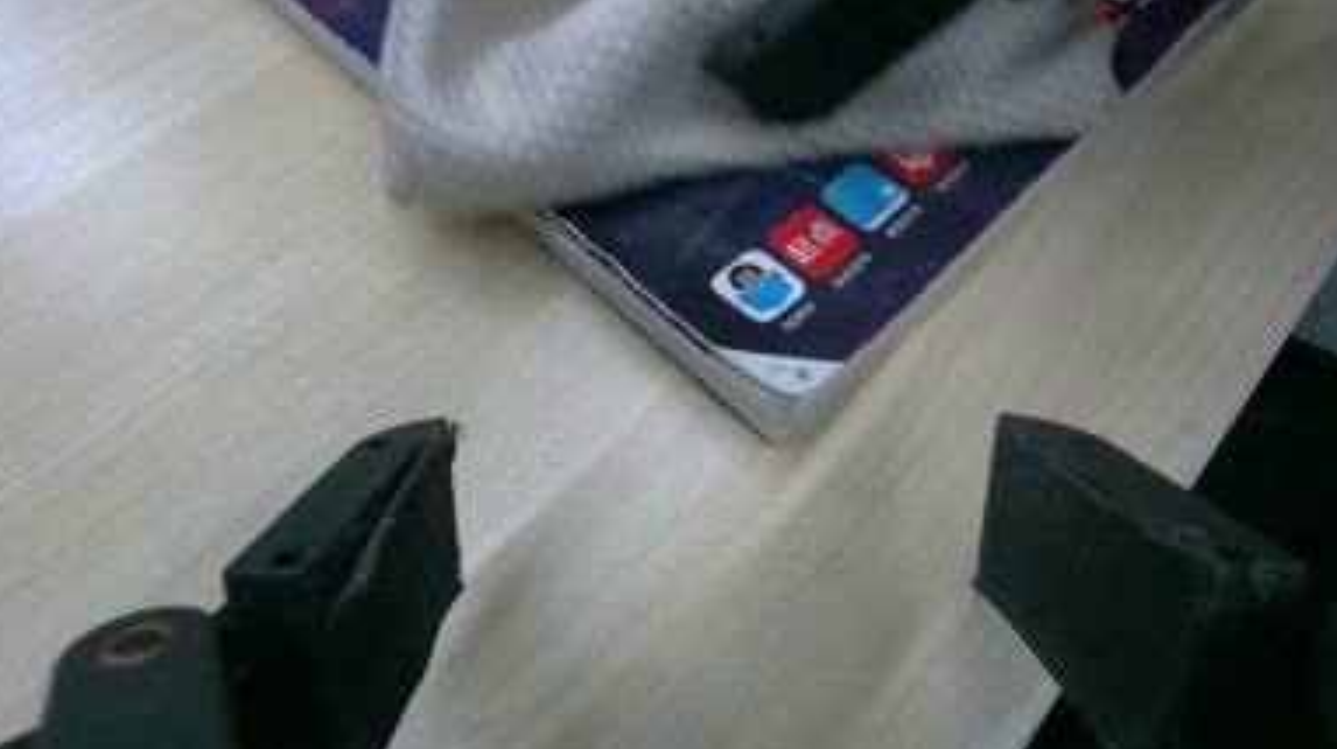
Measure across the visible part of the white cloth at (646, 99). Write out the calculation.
Actual size ≈ 12.9 cm
Opposite edges: (383, 99), (1114, 99)
Size in the image = 1114 - 383 = 731 px
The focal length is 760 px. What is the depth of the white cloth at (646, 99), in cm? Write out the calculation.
Depth = focal length × actual size / size in the image = 760 × 12.9 / 731 = 13.4 cm
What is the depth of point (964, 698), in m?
0.110
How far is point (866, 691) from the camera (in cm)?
11.0
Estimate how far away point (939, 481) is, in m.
0.124
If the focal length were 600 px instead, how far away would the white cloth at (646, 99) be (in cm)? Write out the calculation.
Depth = focal length × actual size / size in the image = 600 × 12.9 / 731 = 10.6 cm
